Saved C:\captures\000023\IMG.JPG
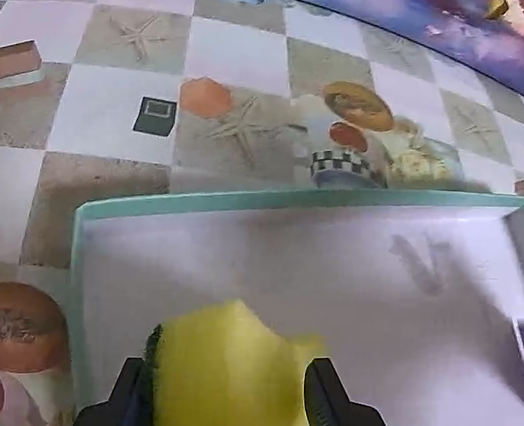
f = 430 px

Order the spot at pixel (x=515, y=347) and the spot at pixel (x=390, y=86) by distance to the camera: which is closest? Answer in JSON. {"estimate": "spot at pixel (x=515, y=347)"}
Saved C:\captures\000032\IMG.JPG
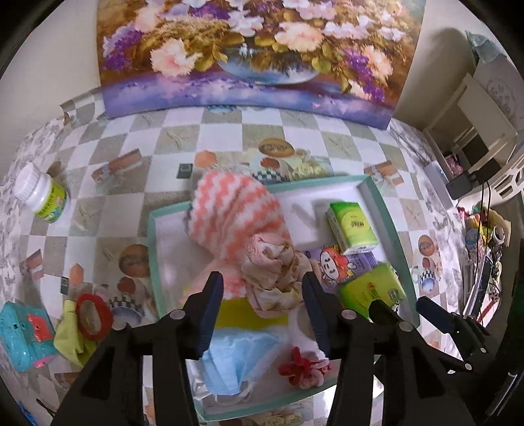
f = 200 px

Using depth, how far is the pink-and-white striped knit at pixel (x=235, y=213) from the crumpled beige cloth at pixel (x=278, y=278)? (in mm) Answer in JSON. {"estimate_mm": 66}
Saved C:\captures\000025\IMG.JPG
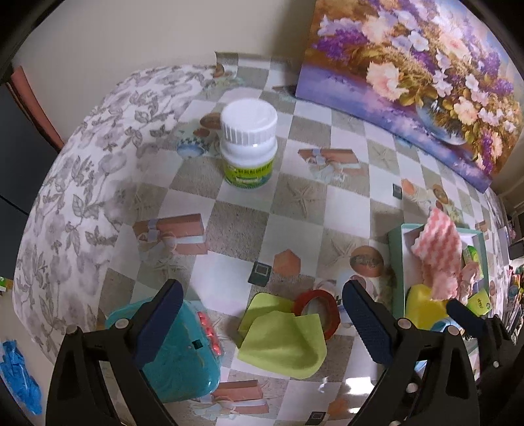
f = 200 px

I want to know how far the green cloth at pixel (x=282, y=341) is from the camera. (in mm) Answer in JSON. {"estimate_mm": 160}
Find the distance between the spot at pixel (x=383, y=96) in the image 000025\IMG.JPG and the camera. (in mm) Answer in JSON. {"estimate_mm": 259}
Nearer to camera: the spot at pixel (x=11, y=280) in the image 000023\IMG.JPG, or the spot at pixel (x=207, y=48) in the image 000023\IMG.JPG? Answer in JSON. {"estimate": "spot at pixel (x=11, y=280) in the image 000023\\IMG.JPG"}
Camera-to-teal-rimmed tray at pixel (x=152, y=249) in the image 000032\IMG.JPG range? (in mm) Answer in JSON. {"estimate_mm": 185}
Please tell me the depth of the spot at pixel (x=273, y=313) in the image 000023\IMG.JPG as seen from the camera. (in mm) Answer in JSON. {"estimate_mm": 194}
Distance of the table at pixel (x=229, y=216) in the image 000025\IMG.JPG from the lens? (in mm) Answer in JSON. {"estimate_mm": 233}
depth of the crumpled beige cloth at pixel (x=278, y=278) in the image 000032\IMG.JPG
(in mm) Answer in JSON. {"estimate_mm": 154}
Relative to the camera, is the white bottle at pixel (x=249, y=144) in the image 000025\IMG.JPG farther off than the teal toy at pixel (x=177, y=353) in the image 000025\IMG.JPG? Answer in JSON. {"estimate": true}
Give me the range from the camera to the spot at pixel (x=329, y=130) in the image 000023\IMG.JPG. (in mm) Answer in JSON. {"estimate_mm": 260}
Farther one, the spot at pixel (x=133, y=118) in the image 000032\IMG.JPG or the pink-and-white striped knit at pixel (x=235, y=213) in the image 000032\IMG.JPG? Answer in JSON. {"estimate": "spot at pixel (x=133, y=118) in the image 000032\\IMG.JPG"}
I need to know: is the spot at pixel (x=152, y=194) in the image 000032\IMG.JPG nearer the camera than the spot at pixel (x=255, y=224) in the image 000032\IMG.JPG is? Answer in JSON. {"estimate": false}
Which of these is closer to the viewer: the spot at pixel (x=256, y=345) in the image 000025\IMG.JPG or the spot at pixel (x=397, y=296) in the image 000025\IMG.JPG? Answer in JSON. {"estimate": "spot at pixel (x=256, y=345) in the image 000025\\IMG.JPG"}
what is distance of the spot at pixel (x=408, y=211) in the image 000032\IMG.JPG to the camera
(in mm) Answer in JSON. {"estimate_mm": 285}
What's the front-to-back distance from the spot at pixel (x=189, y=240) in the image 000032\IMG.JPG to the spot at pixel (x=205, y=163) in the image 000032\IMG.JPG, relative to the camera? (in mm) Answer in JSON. {"estimate_mm": 42}
